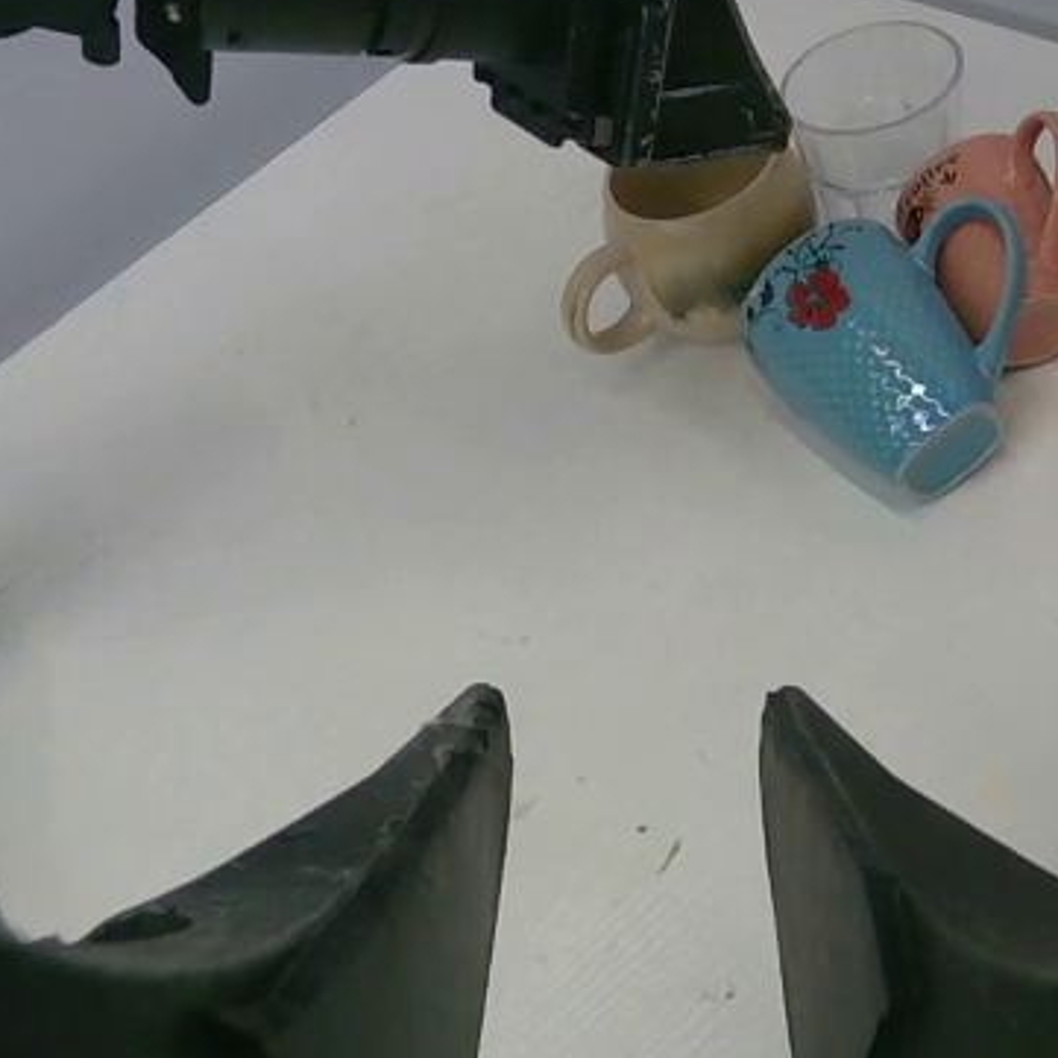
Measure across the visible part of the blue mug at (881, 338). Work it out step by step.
Physical size ≈ 10.7 cm
Edges: (746, 318), (1004, 356)
Size in pixels = √((1004 − 746)² + (356 − 318)²) = 261 px
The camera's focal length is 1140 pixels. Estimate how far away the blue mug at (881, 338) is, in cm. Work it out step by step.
Depth = focal length × physical size ÷ size in pixels = 1140 × 10.7 ÷ 261 = 46.7 cm
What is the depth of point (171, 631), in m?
0.578
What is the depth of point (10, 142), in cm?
78.3
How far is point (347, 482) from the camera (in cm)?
60.2
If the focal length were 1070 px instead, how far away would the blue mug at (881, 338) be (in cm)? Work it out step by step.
Depth = focal length × physical size ÷ size in pixels = 1070 × 10.7 ÷ 261 = 43.9 cm
